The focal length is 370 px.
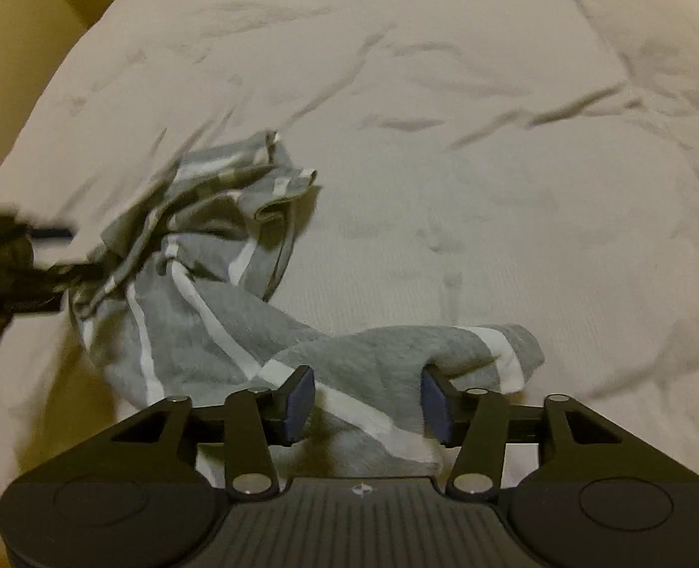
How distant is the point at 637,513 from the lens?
3.7 cm

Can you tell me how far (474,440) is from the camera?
7.0cm

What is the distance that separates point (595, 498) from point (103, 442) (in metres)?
0.095

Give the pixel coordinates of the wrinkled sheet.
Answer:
[467,152]

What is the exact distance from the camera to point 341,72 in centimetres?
32.3

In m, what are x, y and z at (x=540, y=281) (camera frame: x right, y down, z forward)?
(0.125, -0.003, 0.221)

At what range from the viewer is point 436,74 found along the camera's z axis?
299mm

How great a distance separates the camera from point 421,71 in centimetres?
30.4

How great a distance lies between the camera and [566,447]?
6.1 centimetres

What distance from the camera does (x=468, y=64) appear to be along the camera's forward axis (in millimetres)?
297

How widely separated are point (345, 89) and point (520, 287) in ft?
0.769

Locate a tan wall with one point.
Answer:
(28, 27)

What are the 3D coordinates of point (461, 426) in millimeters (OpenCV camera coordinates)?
(29, 37, 88)

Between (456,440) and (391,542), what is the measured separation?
0.051 meters

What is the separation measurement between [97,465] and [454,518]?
6.5 centimetres

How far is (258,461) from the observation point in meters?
0.063
